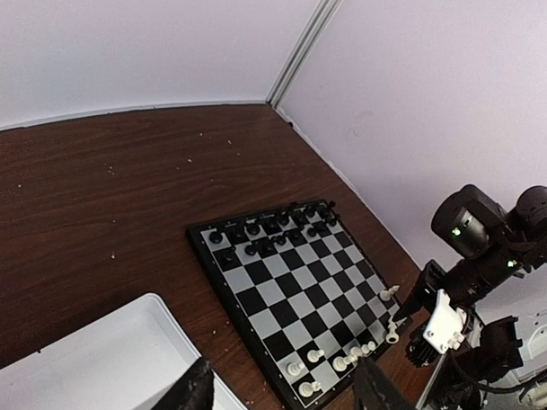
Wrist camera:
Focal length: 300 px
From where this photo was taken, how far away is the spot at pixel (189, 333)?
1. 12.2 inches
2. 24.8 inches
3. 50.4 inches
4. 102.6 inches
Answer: 1
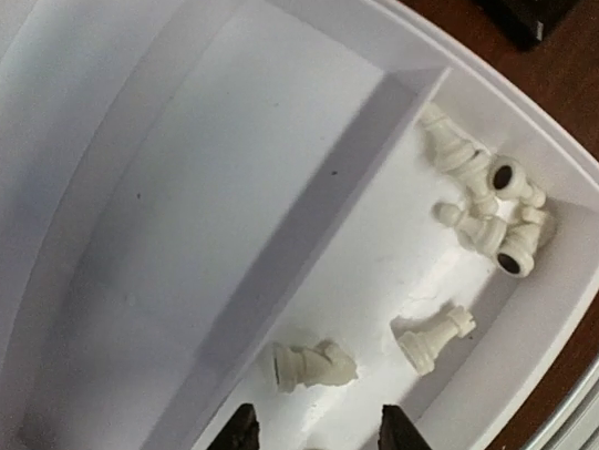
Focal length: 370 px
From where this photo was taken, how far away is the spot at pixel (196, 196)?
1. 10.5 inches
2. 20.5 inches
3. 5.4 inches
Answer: 3
